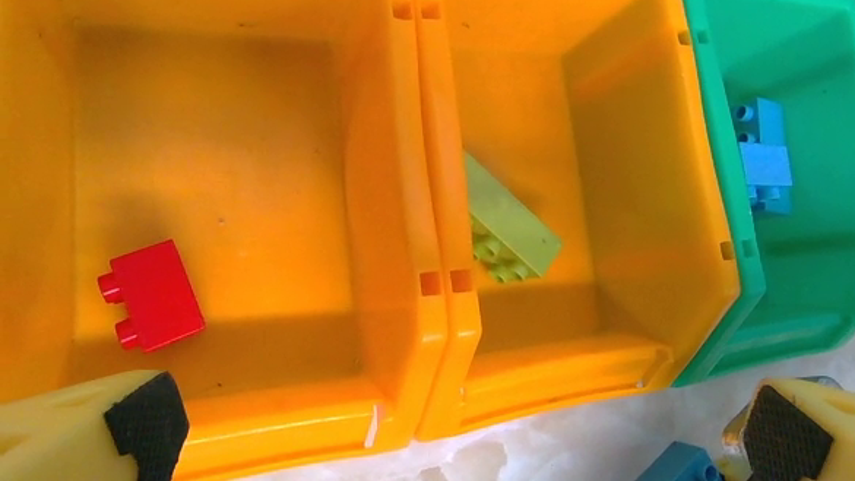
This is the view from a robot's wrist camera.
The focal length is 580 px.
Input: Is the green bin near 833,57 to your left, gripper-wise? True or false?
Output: False
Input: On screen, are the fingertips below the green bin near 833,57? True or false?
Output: True
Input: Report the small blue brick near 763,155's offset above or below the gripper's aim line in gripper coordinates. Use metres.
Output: Down: 0.026 metres
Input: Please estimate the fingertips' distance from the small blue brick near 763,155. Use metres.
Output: 0.220 metres
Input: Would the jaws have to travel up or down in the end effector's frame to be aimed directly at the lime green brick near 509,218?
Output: Down
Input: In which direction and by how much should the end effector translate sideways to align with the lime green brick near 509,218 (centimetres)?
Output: Right: 1.9 centimetres
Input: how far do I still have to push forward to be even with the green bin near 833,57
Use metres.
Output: 0.226 metres
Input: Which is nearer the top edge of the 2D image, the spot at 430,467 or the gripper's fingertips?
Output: The gripper's fingertips
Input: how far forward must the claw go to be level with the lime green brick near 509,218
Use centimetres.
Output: 13.9 centimetres
